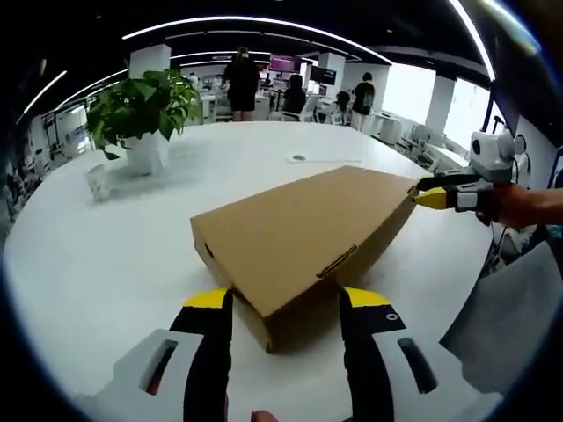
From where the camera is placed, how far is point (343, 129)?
1.125m

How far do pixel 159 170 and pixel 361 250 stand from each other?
0.564 meters

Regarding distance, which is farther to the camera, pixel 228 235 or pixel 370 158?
pixel 370 158

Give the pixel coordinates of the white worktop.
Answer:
[106,264]

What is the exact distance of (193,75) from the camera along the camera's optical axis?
4248 millimetres

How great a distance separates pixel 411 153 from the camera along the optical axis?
3.809 meters

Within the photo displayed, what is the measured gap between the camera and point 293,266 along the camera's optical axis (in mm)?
114

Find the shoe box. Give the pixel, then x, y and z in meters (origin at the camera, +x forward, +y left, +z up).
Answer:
(303, 233), at (0.144, -0.012, -0.018)

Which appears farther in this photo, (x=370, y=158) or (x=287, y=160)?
(x=370, y=158)

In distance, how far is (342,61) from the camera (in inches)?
192.74

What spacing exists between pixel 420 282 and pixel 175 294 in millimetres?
388

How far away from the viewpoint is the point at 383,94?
14.663 feet

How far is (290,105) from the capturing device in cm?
255.5

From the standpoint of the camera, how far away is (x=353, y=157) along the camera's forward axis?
2.207ft

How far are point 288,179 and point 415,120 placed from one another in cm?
555.0

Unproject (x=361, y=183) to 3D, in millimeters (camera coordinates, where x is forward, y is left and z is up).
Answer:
(232, -97, 35)

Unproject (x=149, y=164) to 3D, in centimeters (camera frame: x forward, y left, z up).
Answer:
(41.1, 39.8, 12.9)

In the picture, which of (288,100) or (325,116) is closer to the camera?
(288,100)

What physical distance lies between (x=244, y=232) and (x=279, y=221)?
0.031 metres
